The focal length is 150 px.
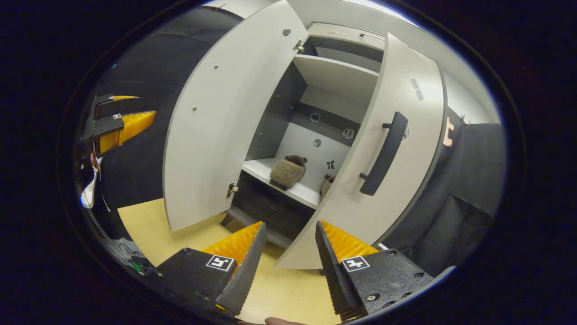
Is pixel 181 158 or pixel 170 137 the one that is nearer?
pixel 170 137

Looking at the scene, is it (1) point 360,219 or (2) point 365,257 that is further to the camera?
(1) point 360,219

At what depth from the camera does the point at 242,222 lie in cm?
44.2

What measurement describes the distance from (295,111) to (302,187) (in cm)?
41.4

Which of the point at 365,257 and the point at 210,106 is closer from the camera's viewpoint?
the point at 365,257

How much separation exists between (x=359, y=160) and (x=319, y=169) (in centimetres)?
38.4

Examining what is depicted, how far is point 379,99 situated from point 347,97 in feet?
1.34

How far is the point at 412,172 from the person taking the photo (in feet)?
0.80

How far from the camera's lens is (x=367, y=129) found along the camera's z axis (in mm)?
244

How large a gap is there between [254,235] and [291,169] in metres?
0.25

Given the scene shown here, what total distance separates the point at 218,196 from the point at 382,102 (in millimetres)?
495

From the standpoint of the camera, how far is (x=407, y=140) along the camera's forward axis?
0.23m

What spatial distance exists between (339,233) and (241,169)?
1.249ft

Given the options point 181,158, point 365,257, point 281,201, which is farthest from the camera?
point 281,201

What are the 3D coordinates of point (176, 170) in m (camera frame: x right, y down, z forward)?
(-0.215, 0.010, 0.211)

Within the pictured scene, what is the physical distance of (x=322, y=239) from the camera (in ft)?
0.35

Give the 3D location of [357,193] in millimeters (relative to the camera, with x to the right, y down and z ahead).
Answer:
(143, 65, 277)

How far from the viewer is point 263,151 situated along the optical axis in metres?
0.55

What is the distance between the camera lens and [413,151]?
23.4cm

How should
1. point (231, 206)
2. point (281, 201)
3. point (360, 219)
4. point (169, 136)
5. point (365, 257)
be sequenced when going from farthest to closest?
point (281, 201), point (231, 206), point (360, 219), point (169, 136), point (365, 257)

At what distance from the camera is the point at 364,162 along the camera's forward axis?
0.26m

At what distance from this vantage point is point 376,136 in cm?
24.4

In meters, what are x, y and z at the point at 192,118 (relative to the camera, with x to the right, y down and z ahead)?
(-0.172, -0.095, 0.200)
